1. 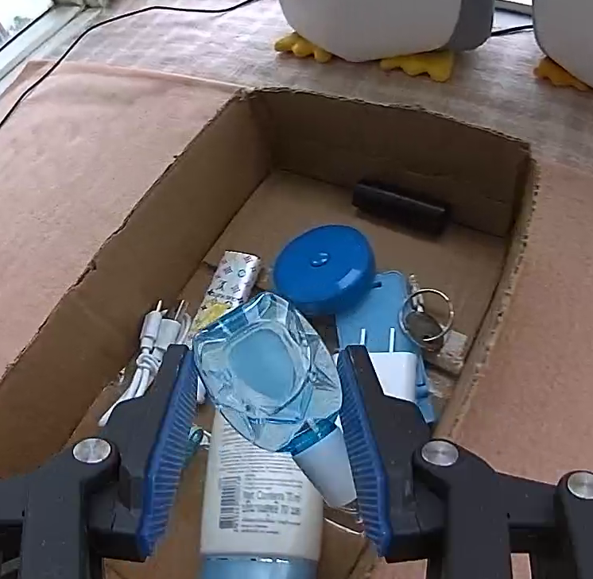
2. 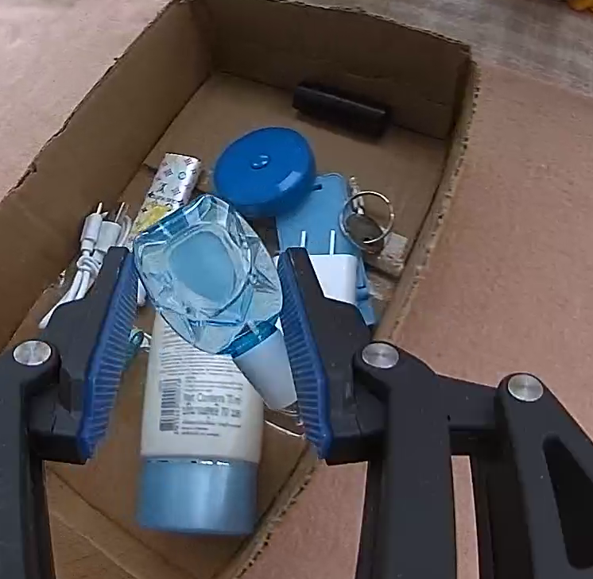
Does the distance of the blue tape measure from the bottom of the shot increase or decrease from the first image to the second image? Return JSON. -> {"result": "increase"}
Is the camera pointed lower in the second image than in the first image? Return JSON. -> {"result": "yes"}
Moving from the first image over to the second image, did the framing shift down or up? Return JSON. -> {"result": "down"}
